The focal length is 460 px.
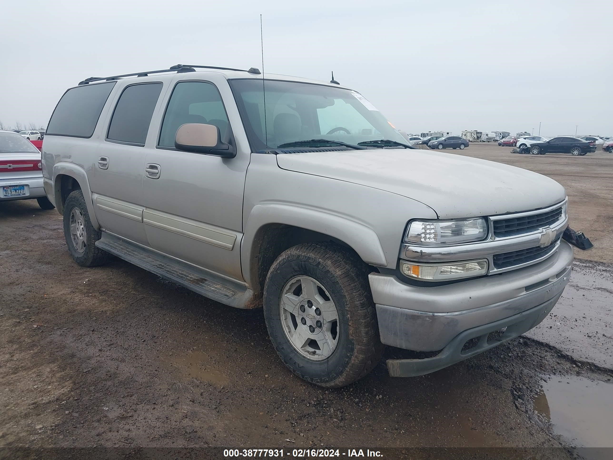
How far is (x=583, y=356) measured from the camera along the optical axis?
130 inches

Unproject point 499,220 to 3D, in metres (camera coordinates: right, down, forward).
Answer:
(1.03, -0.05, 2.44)

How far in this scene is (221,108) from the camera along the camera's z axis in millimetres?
3402

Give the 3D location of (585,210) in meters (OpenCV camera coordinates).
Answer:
(5.48, -0.39, 8.99)

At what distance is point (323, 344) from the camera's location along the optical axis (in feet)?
9.18

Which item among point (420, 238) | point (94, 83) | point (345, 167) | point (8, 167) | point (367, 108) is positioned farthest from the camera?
point (8, 167)

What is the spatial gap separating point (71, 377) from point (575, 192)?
1227 cm

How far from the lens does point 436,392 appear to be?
2.88 m

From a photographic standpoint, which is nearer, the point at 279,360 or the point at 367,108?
the point at 279,360

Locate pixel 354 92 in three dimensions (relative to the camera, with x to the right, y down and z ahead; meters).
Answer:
(0.46, -1.32, 4.40)

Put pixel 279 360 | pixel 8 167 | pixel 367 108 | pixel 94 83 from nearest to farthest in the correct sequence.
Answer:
pixel 279 360, pixel 367 108, pixel 94 83, pixel 8 167

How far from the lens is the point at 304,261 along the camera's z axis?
273 centimetres

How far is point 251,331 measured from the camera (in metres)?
3.70

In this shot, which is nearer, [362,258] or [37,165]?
[362,258]

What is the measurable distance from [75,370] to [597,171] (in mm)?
20959

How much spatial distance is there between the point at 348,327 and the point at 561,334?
214 cm

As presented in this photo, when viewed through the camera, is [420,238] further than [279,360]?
No

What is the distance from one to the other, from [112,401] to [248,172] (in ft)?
5.30

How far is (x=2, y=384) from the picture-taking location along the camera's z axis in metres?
2.85

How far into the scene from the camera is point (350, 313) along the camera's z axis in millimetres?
2521

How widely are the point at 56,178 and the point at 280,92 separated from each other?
3211mm

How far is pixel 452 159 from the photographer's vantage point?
332 centimetres

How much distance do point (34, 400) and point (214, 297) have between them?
3.99 feet
